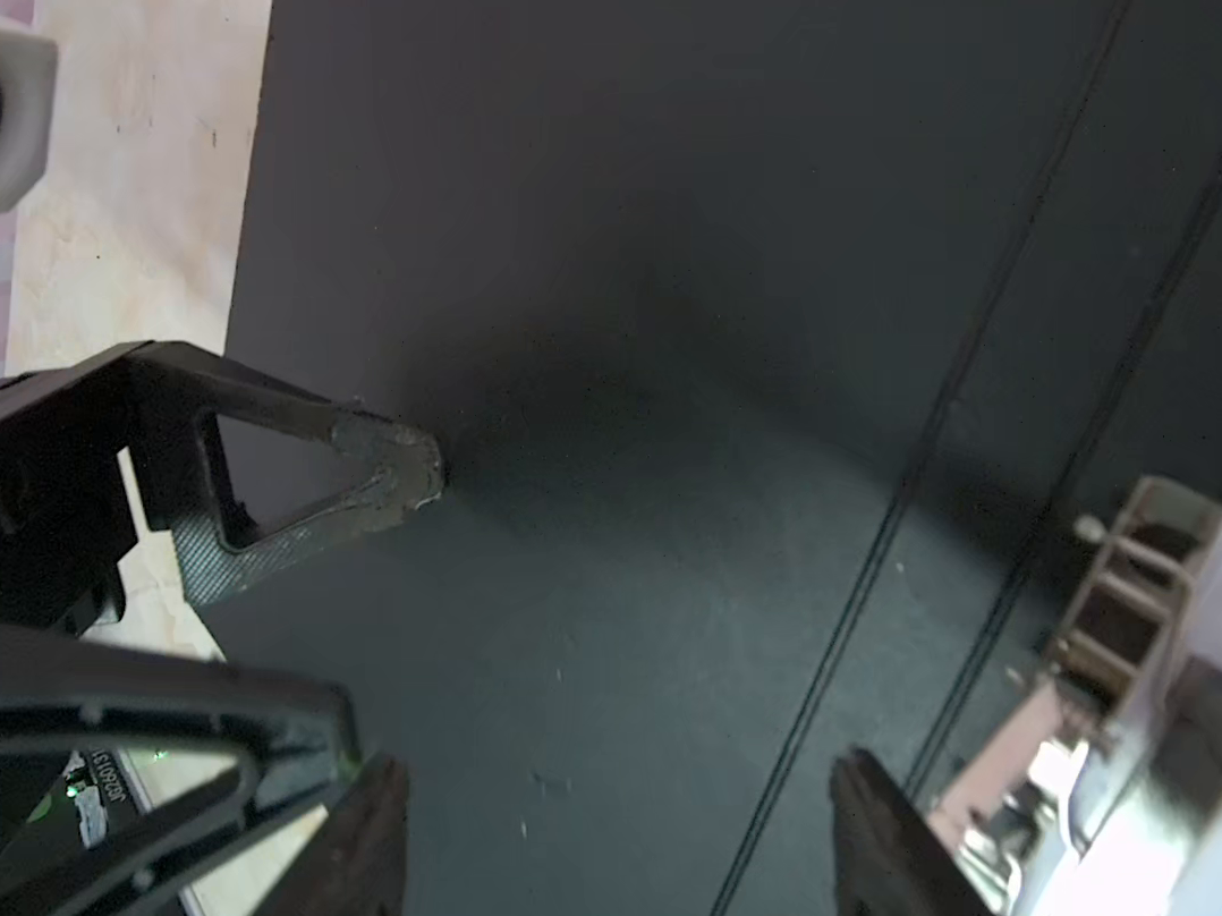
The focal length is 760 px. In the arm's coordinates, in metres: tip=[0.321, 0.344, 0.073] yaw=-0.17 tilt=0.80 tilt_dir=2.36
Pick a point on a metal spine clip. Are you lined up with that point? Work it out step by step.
Metal spine clip: pixel (1121, 600)
Where the gripper would land if it went straight down: (807, 650)
Gap right in the image ≈ 0.047 m
Gap up in the image ≈ 0.019 m
Image right, in the arm's axes = (cos(yaw), sin(yaw)) = (cos(-0.17), sin(-0.17)) = (0.986, -0.169)
Image up, in the arm's axes = (-sin(yaw), cos(yaw)) = (0.169, 0.986)
Move = gap right · image right + gap up · image up = 0.047 · (0.986, -0.169) + 0.019 · (0.169, 0.986) = (0.050, 0.011) m
Goal = tip + move = (0.321, 0.344) + (0.050, 0.011) = (0.371, 0.355) m
Length of the move = √(0.050² + 0.011²) = 0.051 m
Lined up (within 0.02 m)? 0.051 ≥ 0.02, so no
